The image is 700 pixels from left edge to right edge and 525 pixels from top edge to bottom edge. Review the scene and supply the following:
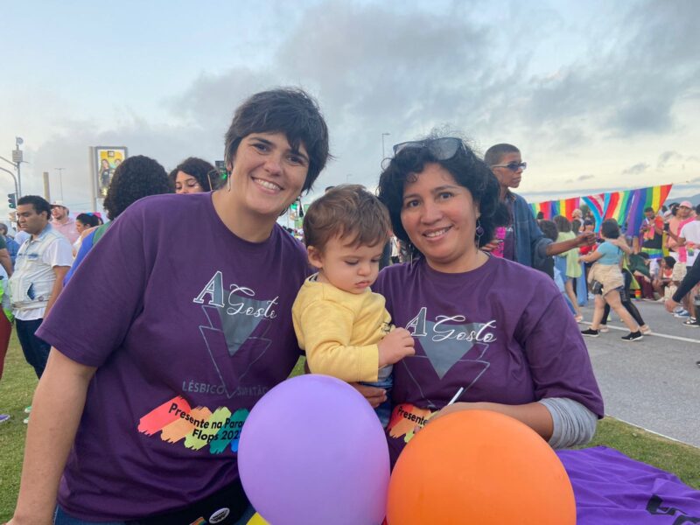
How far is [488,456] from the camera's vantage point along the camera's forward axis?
1.17m

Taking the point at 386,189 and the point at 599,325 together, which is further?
the point at 599,325

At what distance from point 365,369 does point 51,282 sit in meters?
4.86

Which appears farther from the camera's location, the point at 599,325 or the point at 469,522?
the point at 599,325

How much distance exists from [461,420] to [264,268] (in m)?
0.88

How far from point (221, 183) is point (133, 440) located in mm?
1068

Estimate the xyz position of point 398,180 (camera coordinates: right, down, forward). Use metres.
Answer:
(0.20, -0.33, 1.95)

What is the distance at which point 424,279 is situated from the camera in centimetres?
191

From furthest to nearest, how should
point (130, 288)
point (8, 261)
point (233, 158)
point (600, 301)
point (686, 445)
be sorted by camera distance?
point (600, 301) → point (8, 261) → point (686, 445) → point (233, 158) → point (130, 288)

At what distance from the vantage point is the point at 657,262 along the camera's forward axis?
39.9 ft

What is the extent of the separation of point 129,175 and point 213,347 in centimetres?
267

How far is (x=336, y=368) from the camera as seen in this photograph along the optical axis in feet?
5.30

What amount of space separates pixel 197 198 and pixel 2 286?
438cm

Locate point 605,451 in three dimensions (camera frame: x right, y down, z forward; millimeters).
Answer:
(1483, 1098, 2762)

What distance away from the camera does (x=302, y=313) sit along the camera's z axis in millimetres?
1735

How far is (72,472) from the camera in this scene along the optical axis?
5.14 feet

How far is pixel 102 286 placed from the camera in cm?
146

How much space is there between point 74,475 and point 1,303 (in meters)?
4.26

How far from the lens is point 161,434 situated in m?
1.54

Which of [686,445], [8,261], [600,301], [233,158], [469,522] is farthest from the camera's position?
[600,301]

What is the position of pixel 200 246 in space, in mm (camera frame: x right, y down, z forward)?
(-511, -55, 1632)

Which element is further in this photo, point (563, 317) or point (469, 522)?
point (563, 317)

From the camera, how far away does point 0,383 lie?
6445 millimetres
